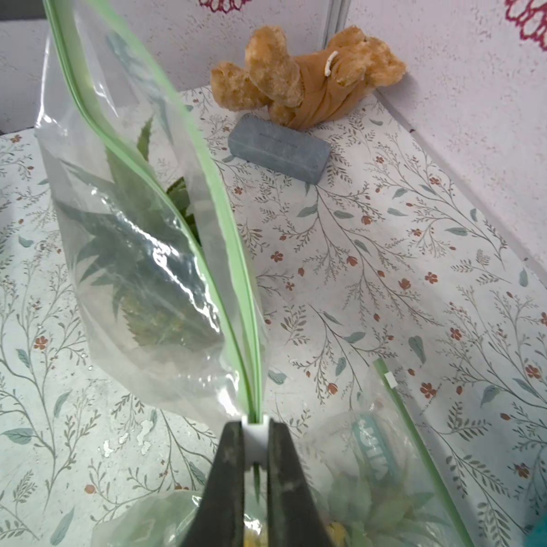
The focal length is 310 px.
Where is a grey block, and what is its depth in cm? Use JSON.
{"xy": [285, 151], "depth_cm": 48.8}
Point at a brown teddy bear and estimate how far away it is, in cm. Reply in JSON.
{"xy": [310, 88], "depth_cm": 47.1}
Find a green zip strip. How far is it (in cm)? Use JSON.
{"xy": [379, 363], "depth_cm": 33.7}
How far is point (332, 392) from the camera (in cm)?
35.7
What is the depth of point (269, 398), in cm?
35.4
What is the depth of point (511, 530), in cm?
29.8
